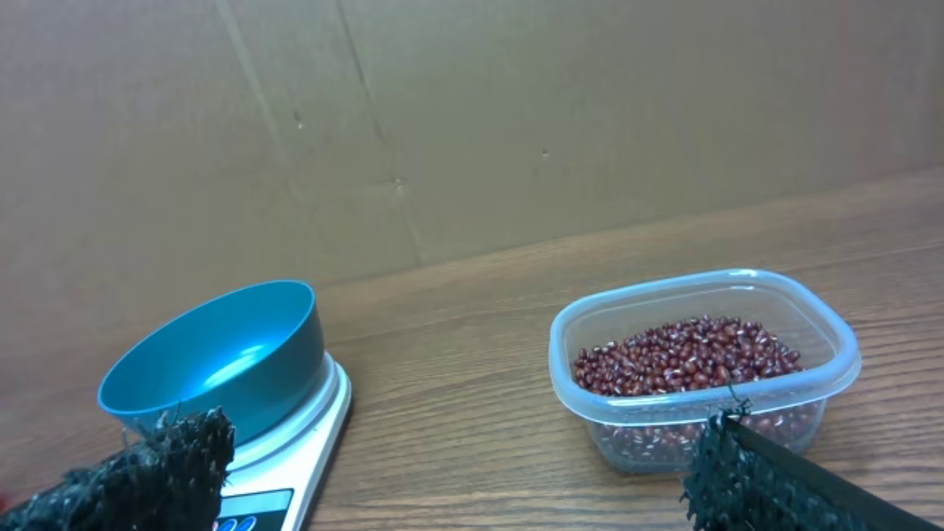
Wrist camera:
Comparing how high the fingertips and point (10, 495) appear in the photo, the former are higher.
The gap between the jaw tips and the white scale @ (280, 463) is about 30.9 cm.
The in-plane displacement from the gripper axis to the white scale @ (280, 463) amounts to 13.8 cm to the left and 20.7 cm down.
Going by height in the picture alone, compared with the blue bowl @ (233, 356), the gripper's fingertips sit lower.
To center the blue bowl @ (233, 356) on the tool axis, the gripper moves 22.2 cm to the left and 19.4 cm down.
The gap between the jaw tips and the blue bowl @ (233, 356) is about 41.8 cm.
